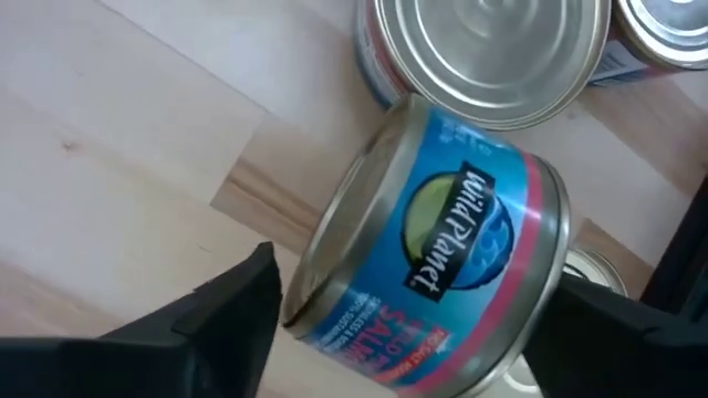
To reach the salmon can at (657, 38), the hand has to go right.
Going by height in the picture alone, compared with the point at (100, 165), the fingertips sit lower.
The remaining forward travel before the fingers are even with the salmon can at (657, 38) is 5 cm.
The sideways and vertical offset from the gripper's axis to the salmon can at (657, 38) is 10 cm to the right and 7 cm up.
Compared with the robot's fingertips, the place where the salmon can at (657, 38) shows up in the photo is higher.
